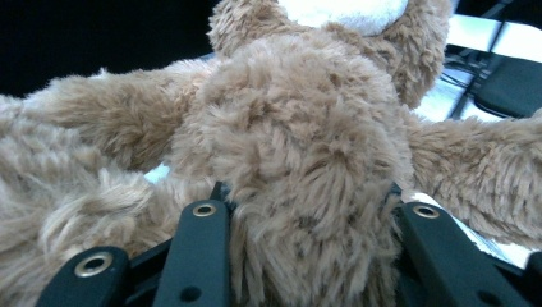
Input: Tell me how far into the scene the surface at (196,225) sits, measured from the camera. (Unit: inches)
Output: 2.6 inches
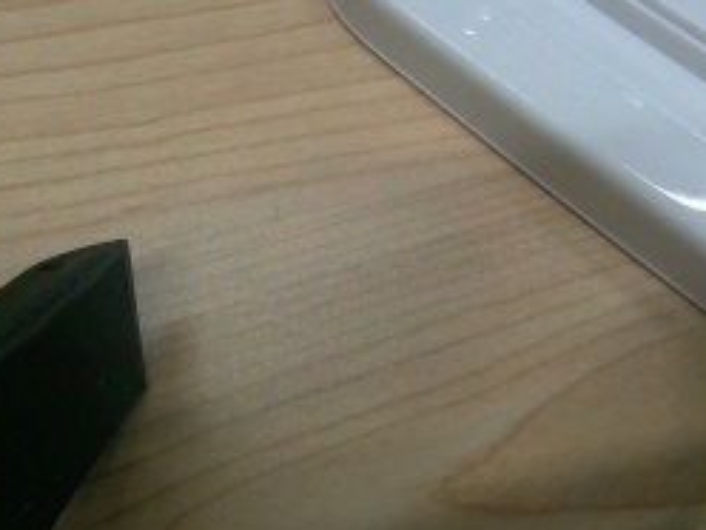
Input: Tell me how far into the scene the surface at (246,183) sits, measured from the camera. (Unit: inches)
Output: 4.5 inches
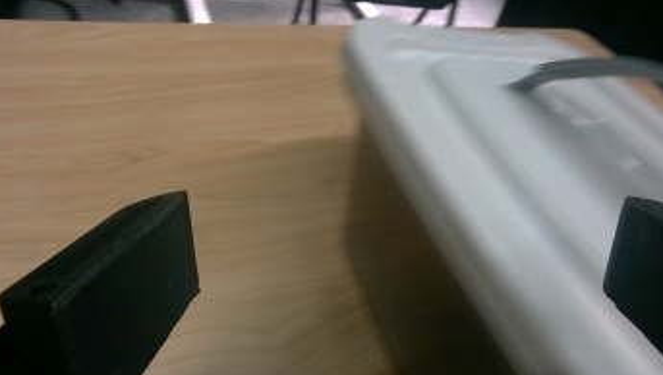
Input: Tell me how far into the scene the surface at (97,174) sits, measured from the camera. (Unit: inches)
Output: 11.9 inches
